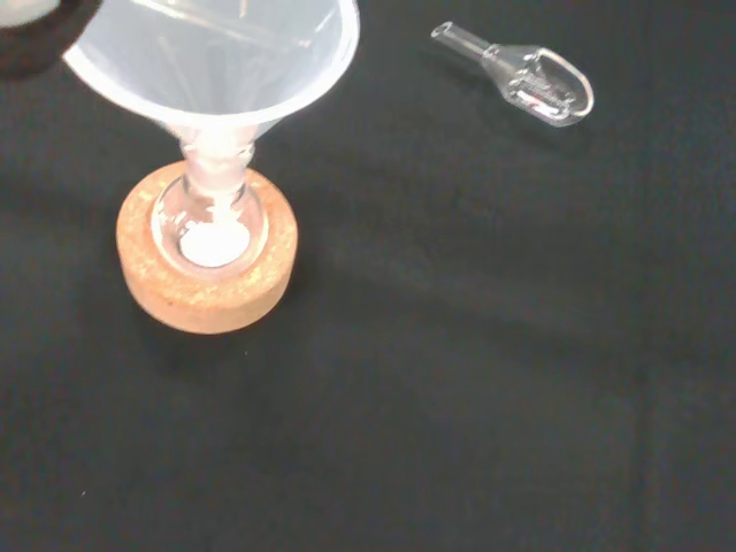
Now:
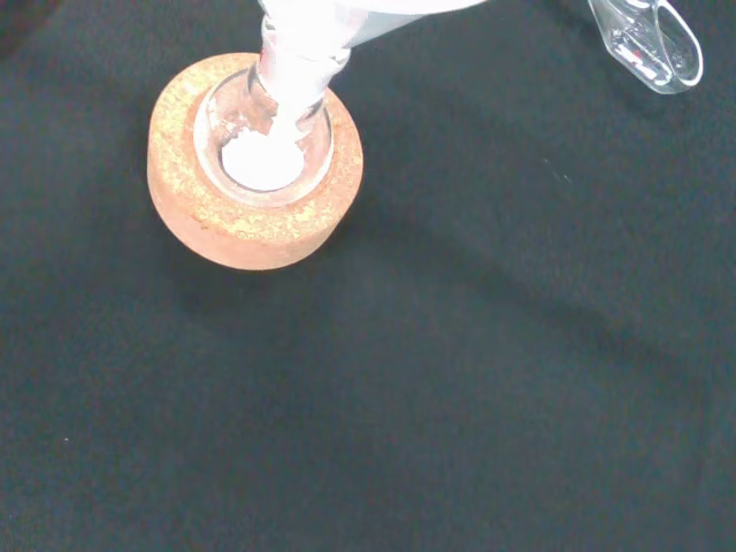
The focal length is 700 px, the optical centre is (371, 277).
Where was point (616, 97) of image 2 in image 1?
[520, 136]
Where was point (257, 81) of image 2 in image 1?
[190, 183]
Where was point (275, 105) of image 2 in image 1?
[210, 198]
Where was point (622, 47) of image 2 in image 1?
[521, 94]
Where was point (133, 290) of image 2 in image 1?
[122, 366]
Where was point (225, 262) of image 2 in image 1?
[197, 330]
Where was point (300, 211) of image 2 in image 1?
[248, 277]
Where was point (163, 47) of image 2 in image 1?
[123, 166]
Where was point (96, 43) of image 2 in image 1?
[67, 173]
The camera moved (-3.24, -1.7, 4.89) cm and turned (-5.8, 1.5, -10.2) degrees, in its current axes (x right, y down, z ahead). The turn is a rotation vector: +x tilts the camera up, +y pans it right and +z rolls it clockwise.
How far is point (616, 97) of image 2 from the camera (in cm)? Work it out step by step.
Same point in image 1: (520, 136)
Lens distortion: small
With the camera's turn undone = (520, 136) rotated by (5.8, -1.5, 10.2) degrees = (534, 90)
Shift in x = 534 - 616 = -82 px
Pixels from centre = 534 - 371 = 163 px
Depth = (focal length * move right - pixels from centre * move ahead) / shift = (700 * (-3.24) - 163 * 4.89) / (-82) = (-2268 - 797.07) / (-82) = -3065.07 / (-82) = 37.4 cm
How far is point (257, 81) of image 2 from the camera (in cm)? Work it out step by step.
Same point in image 1: (190, 183)
Lens distortion: small
With the camera's turn undone = (190, 183) rotated by (5.8, -1.5, 10.2) degrees = (193, 76)
Shift in x = 193 - 257 = -64 px
Pixels from centre = 193 - 371 = -178 px
Depth = (focal length * move right - pixels from centre * move ahead) / shift = (700 * (-3.24) - (-178) * 4.89) / (-64) = (-2268 - (-870.42)) / (-64) = -1397.58 / (-64) = 21.8 cm
